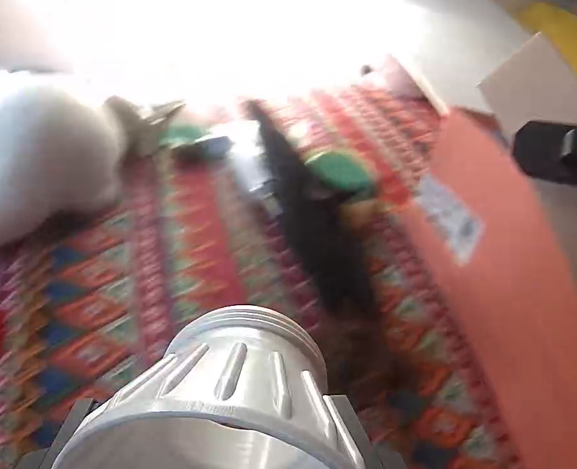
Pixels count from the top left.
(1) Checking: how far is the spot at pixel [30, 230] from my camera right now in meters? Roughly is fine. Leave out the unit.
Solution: 0.27
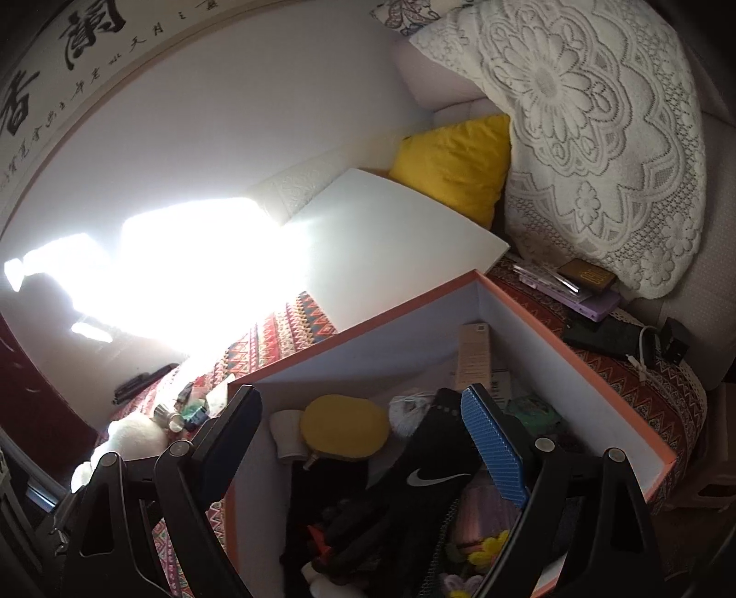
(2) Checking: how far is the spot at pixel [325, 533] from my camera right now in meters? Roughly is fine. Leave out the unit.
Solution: 0.19
